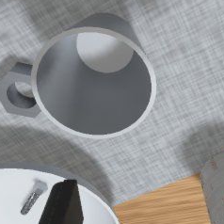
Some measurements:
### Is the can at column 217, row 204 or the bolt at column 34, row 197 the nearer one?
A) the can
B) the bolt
A) the can

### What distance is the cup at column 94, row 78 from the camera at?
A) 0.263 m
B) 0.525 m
A) 0.263 m

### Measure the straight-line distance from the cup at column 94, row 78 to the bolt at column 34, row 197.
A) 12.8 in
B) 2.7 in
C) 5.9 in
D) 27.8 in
C) 5.9 in

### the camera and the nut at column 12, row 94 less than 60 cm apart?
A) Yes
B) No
A) Yes

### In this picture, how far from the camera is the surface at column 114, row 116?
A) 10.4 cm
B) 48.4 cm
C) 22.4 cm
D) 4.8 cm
C) 22.4 cm

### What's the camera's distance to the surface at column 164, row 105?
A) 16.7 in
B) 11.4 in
B) 11.4 in

